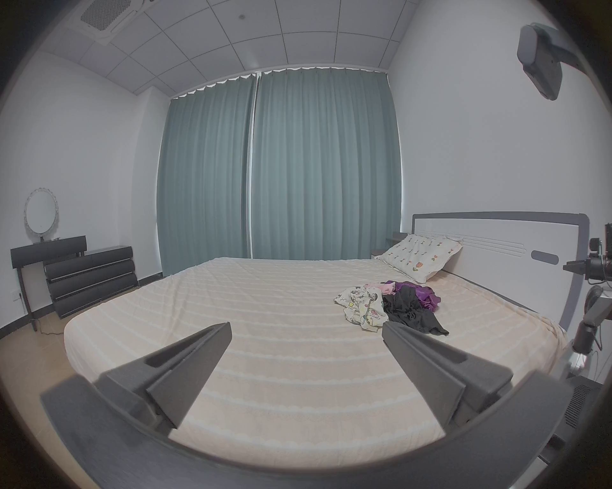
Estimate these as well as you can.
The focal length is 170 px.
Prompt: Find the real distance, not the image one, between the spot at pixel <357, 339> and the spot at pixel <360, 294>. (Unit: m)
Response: 0.25

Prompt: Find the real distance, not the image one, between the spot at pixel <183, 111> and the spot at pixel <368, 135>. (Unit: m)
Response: 2.70

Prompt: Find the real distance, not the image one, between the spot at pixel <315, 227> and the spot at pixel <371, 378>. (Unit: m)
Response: 1.63

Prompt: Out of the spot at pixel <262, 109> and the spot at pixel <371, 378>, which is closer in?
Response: spot at pixel <371, 378>

